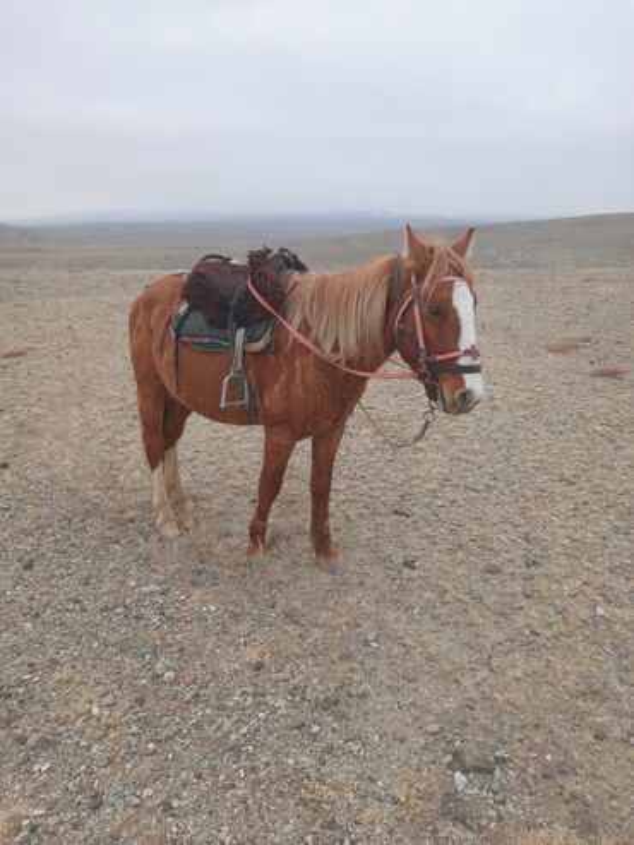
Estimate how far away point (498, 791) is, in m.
3.166
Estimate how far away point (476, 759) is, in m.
3.344
